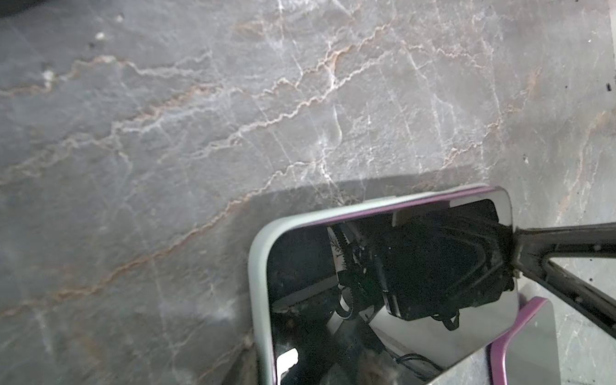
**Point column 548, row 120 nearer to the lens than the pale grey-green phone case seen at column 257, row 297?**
No.

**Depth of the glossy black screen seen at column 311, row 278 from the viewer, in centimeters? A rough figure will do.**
10 cm.

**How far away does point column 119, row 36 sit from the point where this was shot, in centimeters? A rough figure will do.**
8 cm.

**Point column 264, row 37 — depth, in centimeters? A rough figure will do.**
10 cm.

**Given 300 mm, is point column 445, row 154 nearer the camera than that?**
Yes.

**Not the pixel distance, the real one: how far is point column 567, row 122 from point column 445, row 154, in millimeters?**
190 mm.

